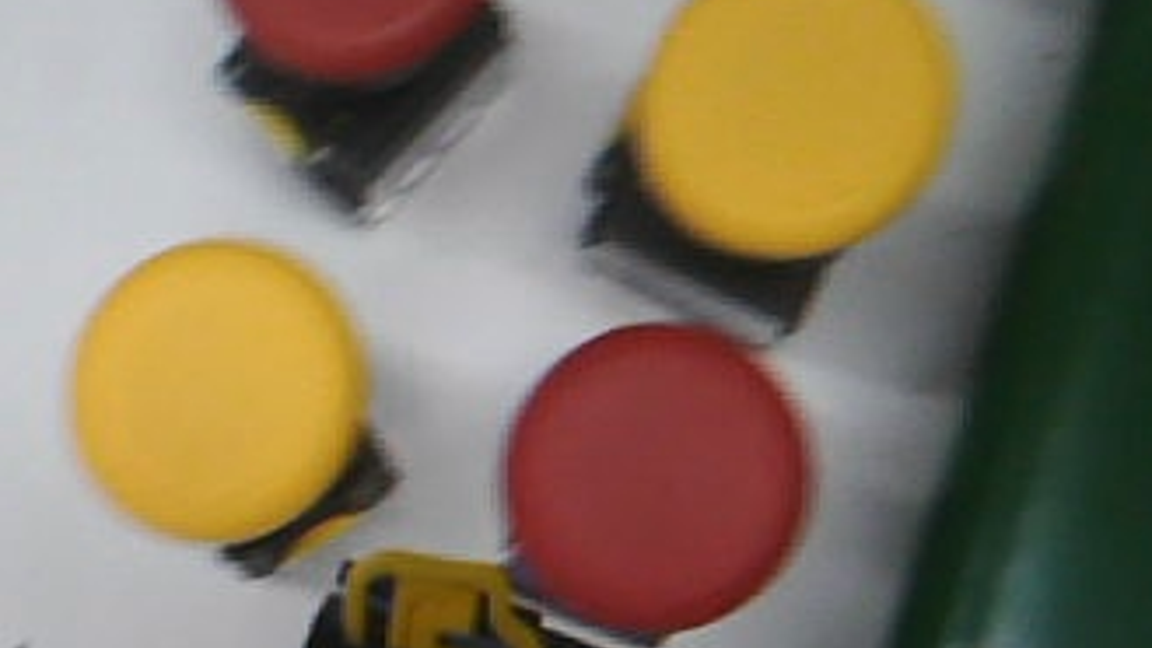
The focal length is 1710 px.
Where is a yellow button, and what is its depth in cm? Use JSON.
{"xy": [222, 359], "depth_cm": 21.7}
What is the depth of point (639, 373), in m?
0.213
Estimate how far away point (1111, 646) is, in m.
0.212
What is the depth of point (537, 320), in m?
0.291
